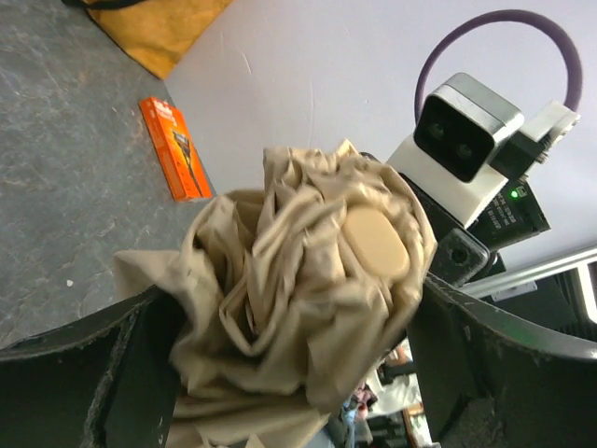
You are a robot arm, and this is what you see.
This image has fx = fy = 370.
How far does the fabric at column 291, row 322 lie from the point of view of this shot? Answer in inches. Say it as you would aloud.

Four inches.

